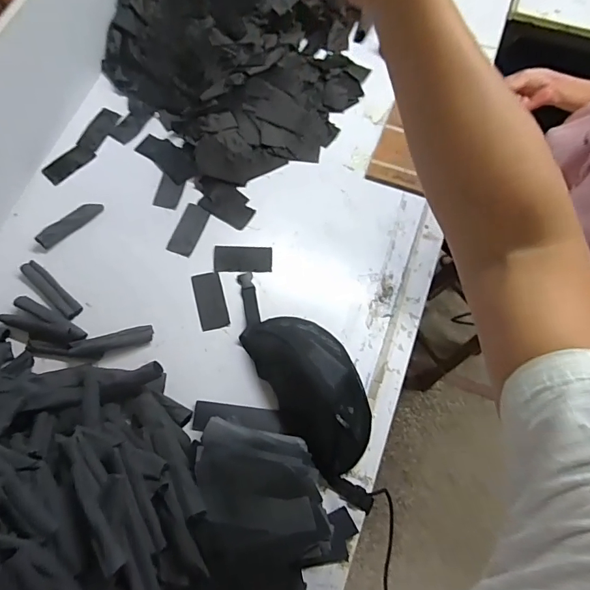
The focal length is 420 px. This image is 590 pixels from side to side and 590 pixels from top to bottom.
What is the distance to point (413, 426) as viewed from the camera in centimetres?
154.6

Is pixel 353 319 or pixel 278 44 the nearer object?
pixel 353 319

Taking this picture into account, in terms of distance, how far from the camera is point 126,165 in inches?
36.31

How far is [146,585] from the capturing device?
1.629 feet

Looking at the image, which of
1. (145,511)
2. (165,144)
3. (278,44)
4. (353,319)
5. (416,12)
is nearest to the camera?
(416,12)

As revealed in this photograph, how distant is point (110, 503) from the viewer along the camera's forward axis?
494 mm

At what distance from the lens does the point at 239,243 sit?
874mm

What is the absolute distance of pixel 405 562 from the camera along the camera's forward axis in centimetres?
136.2

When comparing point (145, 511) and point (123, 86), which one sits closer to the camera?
point (145, 511)

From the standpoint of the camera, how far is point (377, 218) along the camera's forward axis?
3.097 feet

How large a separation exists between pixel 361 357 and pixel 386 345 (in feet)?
0.176

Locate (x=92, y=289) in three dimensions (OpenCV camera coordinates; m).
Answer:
(-0.409, -0.010, 0.796)

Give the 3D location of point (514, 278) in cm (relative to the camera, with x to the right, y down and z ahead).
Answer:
(13.6, -0.9, 29.9)

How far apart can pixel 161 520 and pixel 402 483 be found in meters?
1.115

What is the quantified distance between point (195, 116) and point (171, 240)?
11.53 inches

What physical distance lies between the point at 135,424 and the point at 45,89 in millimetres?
728

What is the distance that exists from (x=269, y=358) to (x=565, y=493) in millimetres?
547

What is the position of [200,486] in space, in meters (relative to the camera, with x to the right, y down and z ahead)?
(-0.146, 0.288, 0.604)

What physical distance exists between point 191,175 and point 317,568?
2.577ft

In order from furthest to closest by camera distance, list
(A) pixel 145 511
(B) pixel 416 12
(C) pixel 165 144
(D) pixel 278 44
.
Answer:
(D) pixel 278 44 > (C) pixel 165 144 > (A) pixel 145 511 > (B) pixel 416 12

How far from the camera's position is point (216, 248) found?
861 millimetres

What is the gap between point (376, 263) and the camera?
2.942ft

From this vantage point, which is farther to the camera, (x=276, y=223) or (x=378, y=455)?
(x=276, y=223)
